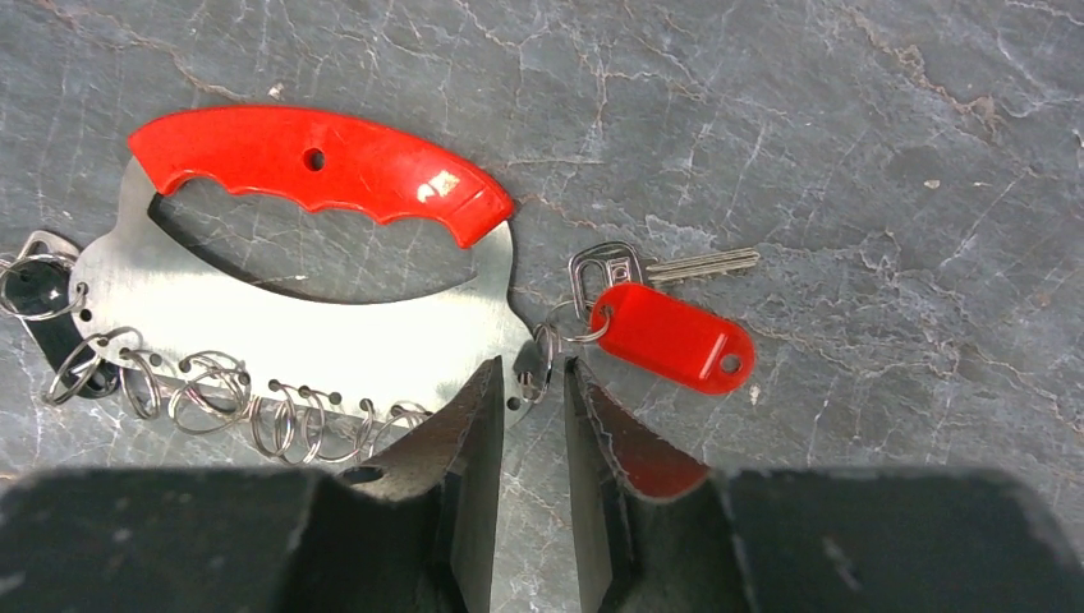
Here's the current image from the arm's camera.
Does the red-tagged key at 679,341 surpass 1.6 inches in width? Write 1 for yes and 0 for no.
0
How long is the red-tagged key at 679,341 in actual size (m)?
~0.049 meters.
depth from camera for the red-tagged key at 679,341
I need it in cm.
~15.7 centimeters.
